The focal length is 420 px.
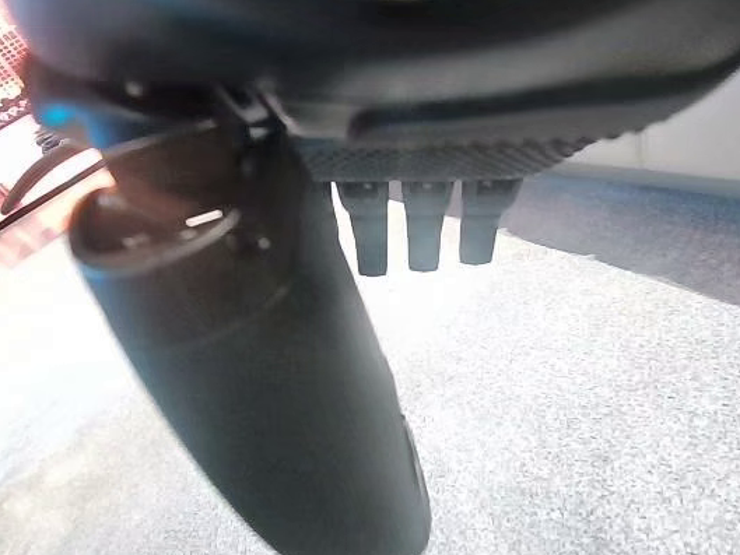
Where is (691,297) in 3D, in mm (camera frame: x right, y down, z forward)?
(393, 24, 503)

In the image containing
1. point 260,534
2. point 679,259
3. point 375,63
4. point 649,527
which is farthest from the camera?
point 679,259

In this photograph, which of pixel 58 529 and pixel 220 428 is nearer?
pixel 220 428

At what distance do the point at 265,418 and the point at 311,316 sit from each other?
0.018 metres

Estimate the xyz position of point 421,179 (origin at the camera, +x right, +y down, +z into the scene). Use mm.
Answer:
(10, -18, 80)

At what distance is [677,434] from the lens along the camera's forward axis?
1.287 feet

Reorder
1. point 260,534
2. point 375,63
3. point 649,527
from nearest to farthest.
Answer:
point 375,63
point 260,534
point 649,527

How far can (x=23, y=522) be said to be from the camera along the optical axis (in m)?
0.736

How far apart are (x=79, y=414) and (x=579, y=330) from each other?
3.310 ft

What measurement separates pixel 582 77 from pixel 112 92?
60 mm

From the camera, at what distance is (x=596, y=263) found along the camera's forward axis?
62.0cm

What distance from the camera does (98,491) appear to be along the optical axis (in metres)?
0.717

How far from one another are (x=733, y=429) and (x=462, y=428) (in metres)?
0.265

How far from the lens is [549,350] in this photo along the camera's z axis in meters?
0.538

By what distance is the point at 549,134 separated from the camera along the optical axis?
6.0 centimetres

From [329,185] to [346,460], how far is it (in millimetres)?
51

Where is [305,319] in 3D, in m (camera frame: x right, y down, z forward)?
(-0.010, 0.006, 0.064)

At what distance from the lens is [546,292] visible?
0.620 meters

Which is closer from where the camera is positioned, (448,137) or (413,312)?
(448,137)

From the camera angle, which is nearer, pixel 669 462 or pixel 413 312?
pixel 669 462

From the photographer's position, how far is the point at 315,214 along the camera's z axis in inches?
2.58

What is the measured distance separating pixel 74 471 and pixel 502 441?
0.781 meters

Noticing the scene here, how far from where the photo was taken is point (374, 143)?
2.47 inches
